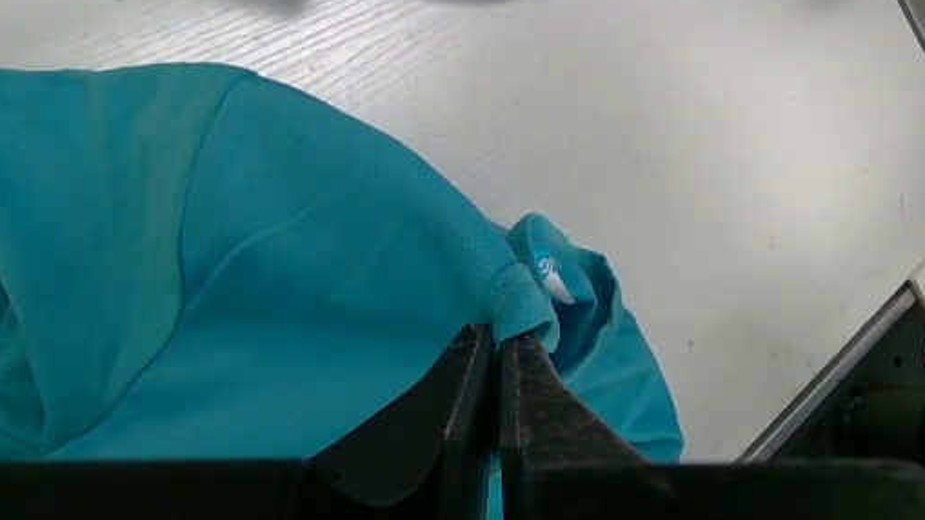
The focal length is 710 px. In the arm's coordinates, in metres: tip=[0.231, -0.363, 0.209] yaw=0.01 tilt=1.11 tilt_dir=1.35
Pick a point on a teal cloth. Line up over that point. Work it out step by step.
Teal cloth: pixel (195, 264)
Spot straight below the gripper: (367, 357)
Gap right in the image: about -0.061 m
Gap up in the image: about 0.034 m
Image right, in the arm's axes = (cos(yaw), sin(yaw)) = (cos(0.01), sin(0.01)) = (1.000, 0.010)
Image up, in the arm's axes = (-sin(yaw), cos(yaw)) = (-0.010, 1.000)
Move = gap right * image right + gap up * image up = -0.061 * (1.000, 0.010) + 0.034 * (-0.010, 1.000) = (-0.061, 0.033) m
New position = tip + move = (0.231, -0.363) + (-0.061, 0.033) = (0.170, -0.330) m
Distance to move = sqrt((-0.061)^2 + 0.033^2) = 0.069 m
Lined up to begin with (within 0.02 m)? 0.069 >= 0.02, so no
